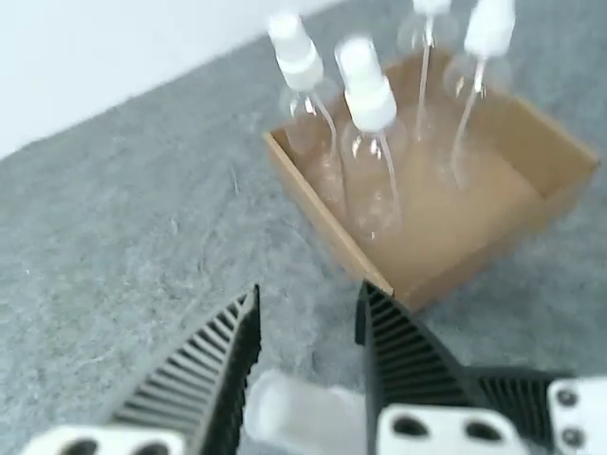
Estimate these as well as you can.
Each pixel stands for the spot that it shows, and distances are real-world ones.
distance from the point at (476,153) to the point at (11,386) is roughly 35.5 cm
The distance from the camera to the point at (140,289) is 29.7 cm.
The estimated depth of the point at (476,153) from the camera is 30.2 cm.
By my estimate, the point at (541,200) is 27.6 cm from the camera.
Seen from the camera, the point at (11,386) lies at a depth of 28.6 cm.
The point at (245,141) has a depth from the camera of 34.4 cm.
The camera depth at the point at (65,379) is 28.0 cm.
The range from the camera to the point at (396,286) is 26.9 cm.
